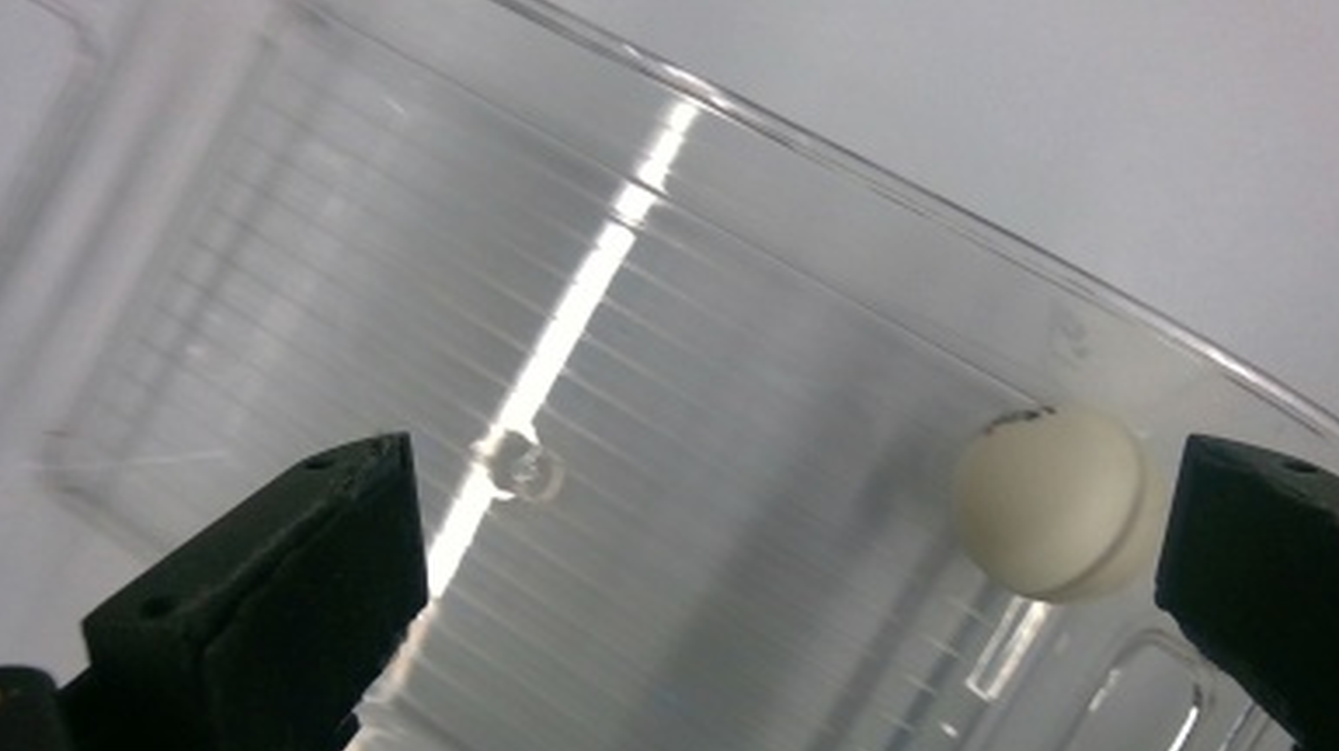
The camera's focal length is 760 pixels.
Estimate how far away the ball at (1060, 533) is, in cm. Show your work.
Physical size ≈ 3.7 cm
Endpoints: (1060, 408), (1060, 603)
Size in pixels = 603 − 408 = 195 px
Depth = focal length × physical size / size in pixels = 760 × 3.7 / 195 = 14.4 cm
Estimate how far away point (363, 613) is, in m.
0.075
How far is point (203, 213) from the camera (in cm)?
20.9
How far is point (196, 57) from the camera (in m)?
0.211
